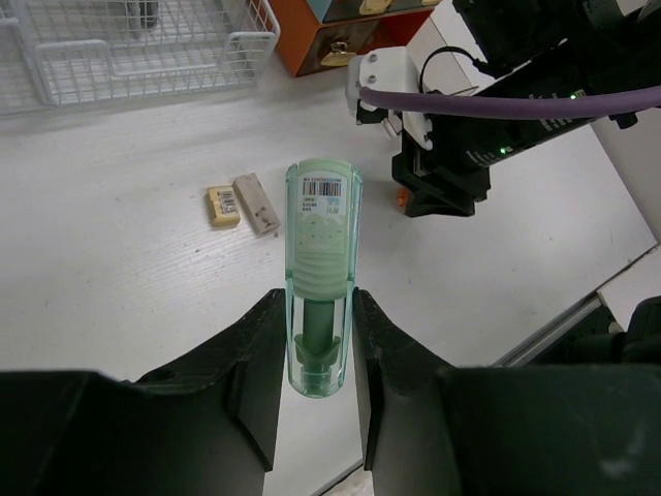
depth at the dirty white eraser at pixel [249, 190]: 36 cm
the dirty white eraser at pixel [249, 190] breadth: 2 cm
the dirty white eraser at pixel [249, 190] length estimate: 6 cm
